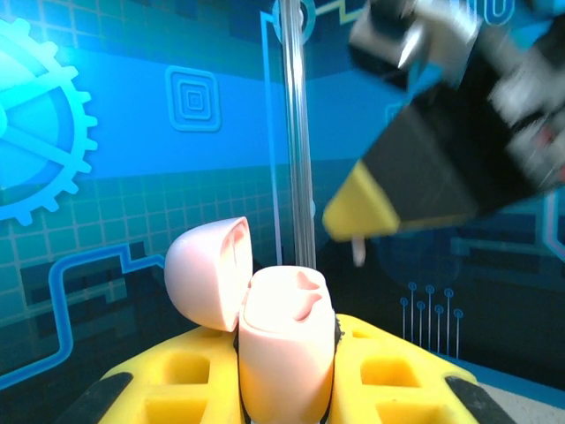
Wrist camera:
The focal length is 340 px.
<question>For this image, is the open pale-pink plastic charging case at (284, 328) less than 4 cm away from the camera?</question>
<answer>No</answer>
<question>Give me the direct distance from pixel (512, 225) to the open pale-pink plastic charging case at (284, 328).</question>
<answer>Roughly 66.2 cm</answer>
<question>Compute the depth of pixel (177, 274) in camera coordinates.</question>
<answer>Roughly 7.3 cm</answer>
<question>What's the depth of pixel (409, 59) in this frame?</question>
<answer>Roughly 17.2 cm</answer>
